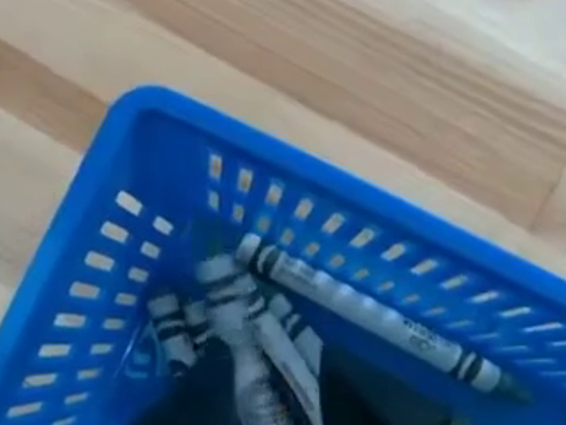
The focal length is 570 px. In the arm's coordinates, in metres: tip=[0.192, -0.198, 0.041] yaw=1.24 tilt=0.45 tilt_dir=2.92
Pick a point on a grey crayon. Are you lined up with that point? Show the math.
Grey crayon: at (263, 390)
Going straight down, the gripper lands at: (279, 352)
Offset right in the picture ~ -0.004 m
Offset up in the picture ~ -0.010 m
Picture right, in the arm's axes = (cos(yaw), sin(yaw)) = (cos(1.24), sin(1.24)) = (0.325, 0.946)
Picture up, in the arm's axes = (-sin(yaw), cos(yaw)) = (-0.946, 0.325)
Move = offset right * picture right + offset up * picture up = -0.004 * (0.325, 0.946) + (-0.010) * (-0.946, 0.325) = (0.008, -0.007) m
Goal = tip + move = (0.192, -0.198) + (0.008, -0.007) = (0.200, -0.205) m
Distance to move = sqrt(0.008**2 + (-0.007)**2) = 0.011 m
Lined up (within 0.02 m)? 0.011 < 0.02, so yes
